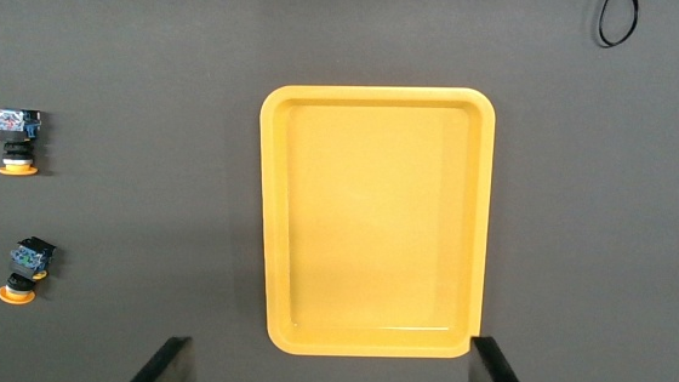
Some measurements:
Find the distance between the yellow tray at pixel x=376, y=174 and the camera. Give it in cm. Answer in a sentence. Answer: The distance from the camera to the yellow tray at pixel x=376, y=174 is 56.6 cm.
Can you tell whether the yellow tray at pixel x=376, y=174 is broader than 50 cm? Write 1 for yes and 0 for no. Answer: 0
